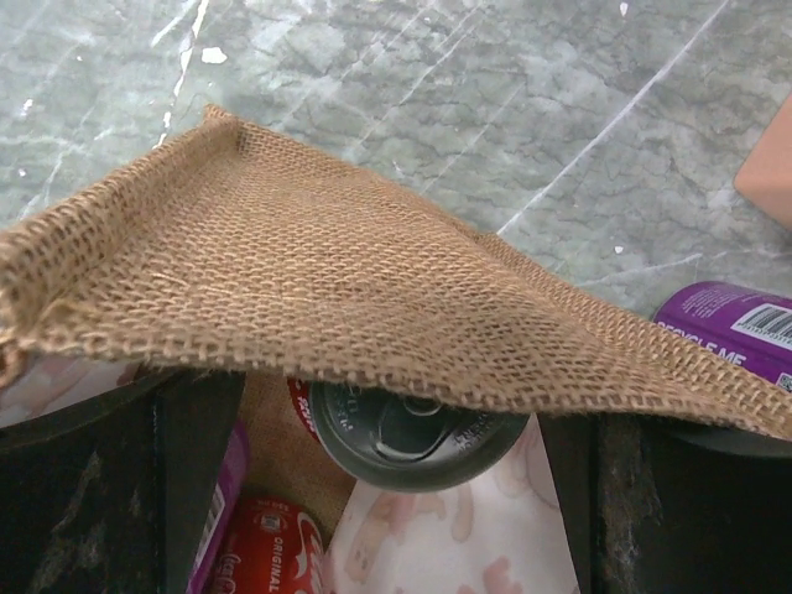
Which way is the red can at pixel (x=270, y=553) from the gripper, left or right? left
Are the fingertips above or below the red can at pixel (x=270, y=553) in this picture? above
